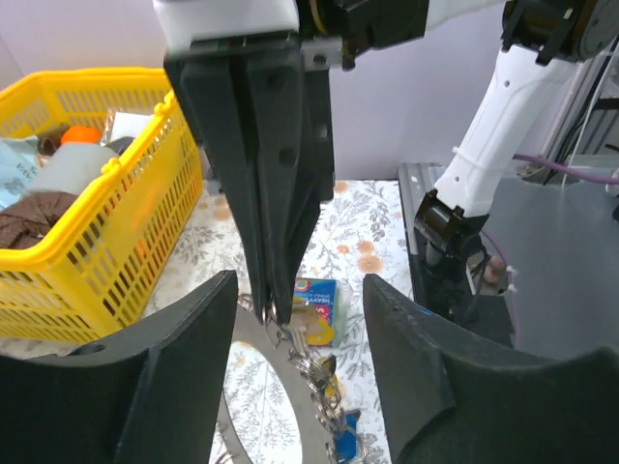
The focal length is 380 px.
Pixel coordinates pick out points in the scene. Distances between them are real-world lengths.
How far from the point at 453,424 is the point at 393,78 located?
0.72 m

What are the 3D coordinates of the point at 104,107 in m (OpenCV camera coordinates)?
(-0.374, -0.242, 0.713)

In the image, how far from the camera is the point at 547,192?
0.72 m

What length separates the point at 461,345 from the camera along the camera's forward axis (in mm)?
77

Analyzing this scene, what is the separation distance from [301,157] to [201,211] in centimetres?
59.7

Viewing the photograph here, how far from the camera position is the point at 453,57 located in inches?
25.94

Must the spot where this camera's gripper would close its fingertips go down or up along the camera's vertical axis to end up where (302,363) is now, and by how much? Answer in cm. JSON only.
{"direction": "down", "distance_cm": 4.5}

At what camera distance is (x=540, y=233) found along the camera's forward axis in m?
0.65

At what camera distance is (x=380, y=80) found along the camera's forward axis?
69.5cm

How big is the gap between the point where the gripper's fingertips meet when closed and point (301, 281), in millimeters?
383

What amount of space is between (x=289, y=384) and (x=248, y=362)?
346 millimetres

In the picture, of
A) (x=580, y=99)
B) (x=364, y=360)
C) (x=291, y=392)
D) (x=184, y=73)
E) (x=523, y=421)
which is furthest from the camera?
(x=580, y=99)

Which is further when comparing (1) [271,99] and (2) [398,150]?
(2) [398,150]

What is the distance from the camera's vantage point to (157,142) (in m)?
0.56

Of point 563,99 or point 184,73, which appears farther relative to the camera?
point 563,99

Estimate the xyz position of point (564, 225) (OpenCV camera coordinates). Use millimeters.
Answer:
(462, -17, 660)

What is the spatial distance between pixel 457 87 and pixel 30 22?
77.7 centimetres

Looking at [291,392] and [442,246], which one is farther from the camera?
[442,246]

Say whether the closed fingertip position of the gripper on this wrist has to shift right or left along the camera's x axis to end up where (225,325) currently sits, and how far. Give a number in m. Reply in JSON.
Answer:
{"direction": "left", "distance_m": 0.025}

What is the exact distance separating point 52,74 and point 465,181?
2.388 ft

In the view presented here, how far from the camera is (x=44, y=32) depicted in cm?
67.4

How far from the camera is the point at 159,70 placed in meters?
0.66

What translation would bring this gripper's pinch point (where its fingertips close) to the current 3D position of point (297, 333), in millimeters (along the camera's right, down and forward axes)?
(-1, 31, 43)

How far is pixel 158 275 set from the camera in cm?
62.7

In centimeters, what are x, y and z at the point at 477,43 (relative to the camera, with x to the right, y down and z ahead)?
(29.9, -32.7, 64.0)

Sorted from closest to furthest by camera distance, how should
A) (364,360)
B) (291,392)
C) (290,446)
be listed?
1. (291,392)
2. (290,446)
3. (364,360)

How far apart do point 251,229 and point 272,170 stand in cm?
2.9
